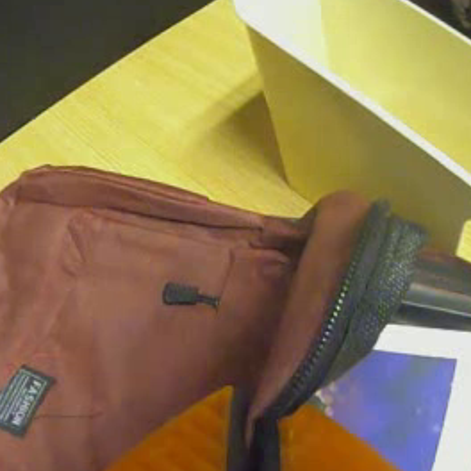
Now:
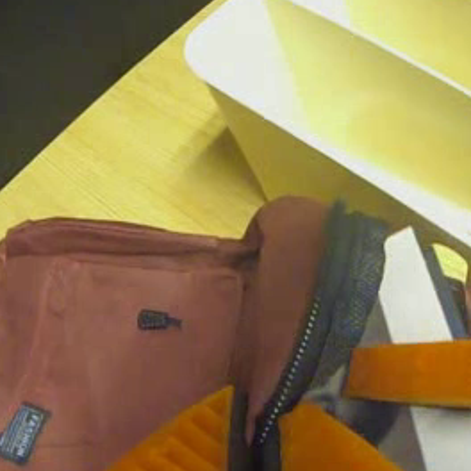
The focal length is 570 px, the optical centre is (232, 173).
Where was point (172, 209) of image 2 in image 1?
[184, 177]
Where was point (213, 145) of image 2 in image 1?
[232, 116]
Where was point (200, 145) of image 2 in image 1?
[218, 116]
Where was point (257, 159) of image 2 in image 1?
[285, 131]
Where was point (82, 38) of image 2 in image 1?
out of view
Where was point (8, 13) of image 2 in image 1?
out of view
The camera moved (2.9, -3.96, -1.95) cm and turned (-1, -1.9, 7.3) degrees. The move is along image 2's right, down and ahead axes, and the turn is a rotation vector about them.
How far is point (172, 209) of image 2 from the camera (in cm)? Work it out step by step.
Match in image 1: (184, 177)
Lens distortion: too large to triangulate
Depth ≈ 53.3 cm
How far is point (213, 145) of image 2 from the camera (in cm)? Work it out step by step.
Match in image 1: (232, 116)
Lens distortion: too large to triangulate
Depth ≈ 56.6 cm
